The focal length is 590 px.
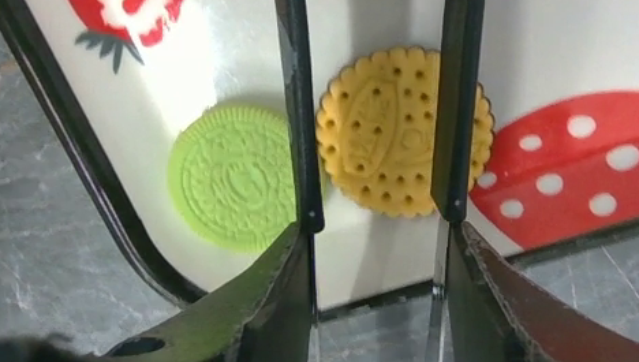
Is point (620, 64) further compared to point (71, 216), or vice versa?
point (71, 216)

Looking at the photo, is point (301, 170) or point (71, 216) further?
point (71, 216)

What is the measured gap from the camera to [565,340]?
0.239 feet

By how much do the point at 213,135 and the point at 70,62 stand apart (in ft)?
0.137

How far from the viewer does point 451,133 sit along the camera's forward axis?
0.473 ft

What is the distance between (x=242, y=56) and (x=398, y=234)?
0.068 m

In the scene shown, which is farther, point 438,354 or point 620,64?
point 438,354

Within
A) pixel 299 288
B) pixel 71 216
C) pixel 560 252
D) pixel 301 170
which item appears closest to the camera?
pixel 299 288

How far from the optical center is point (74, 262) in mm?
202

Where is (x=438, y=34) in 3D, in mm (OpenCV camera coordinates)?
(32, -39, 155)

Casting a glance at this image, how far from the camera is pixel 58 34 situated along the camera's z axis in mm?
162

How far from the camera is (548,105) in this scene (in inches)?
6.23

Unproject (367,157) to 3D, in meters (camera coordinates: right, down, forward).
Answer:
(0.014, -0.006, 0.164)

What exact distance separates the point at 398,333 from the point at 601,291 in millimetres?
68

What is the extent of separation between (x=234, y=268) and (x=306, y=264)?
65 millimetres

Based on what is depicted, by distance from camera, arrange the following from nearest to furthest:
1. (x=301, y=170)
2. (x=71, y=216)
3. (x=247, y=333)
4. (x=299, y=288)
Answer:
(x=247, y=333), (x=299, y=288), (x=301, y=170), (x=71, y=216)

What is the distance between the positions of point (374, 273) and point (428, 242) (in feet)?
0.060

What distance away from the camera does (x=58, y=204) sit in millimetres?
195

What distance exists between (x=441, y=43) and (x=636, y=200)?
0.070 meters

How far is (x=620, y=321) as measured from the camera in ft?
0.604

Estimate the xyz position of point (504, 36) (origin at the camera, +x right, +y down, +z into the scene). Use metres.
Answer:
(0.050, -0.039, 0.153)

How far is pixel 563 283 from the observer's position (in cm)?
18.2

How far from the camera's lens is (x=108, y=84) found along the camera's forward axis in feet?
0.553
